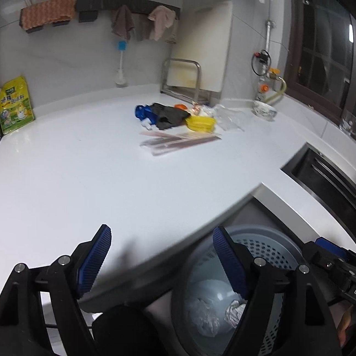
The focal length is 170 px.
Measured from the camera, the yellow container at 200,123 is 39.4 cm away.
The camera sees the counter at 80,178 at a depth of 21.9 cm.
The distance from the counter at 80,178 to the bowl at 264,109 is 68.5 cm.
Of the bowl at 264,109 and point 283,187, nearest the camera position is point 283,187.
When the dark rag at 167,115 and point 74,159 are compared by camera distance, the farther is the dark rag at 167,115.
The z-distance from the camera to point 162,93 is 68.5 cm.
